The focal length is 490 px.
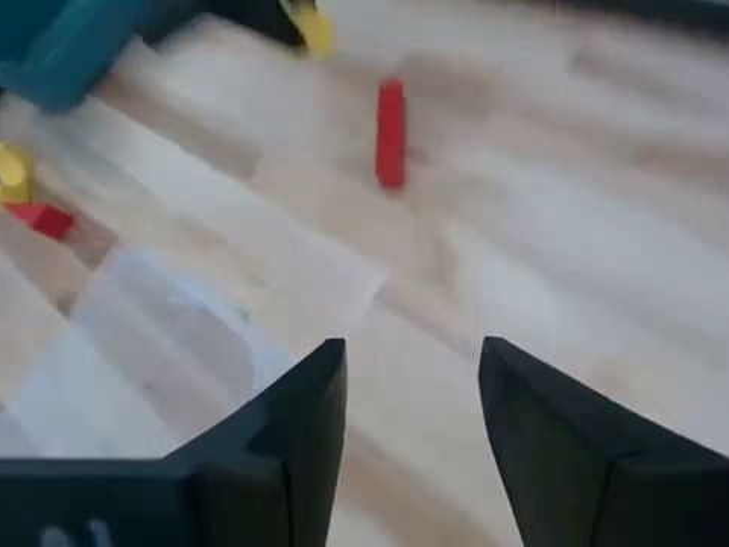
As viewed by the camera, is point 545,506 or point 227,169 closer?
point 545,506

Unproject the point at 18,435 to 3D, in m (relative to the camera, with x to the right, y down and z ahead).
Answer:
(-0.282, 0.132, 0.395)

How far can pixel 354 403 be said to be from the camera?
1.036 feet

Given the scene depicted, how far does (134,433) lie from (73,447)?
5.7 cm

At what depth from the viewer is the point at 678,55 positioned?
0.320 meters

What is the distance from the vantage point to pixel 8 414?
1.332 ft

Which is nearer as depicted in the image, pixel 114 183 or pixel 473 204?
pixel 473 204

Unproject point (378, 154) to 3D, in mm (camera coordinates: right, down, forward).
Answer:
(10, -83, 344)

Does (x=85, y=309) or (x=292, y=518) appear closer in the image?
(x=292, y=518)

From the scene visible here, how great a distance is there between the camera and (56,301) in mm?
429

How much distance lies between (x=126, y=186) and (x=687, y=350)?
45.0cm

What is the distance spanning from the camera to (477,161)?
1.126 feet

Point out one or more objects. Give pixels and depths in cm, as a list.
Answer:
- red bar (391,132): 34.7 cm

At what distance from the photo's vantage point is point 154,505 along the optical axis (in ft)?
0.114

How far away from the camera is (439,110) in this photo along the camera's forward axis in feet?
1.203

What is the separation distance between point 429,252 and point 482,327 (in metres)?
0.062

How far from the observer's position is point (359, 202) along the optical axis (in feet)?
1.191

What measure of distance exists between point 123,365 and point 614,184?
1.236ft
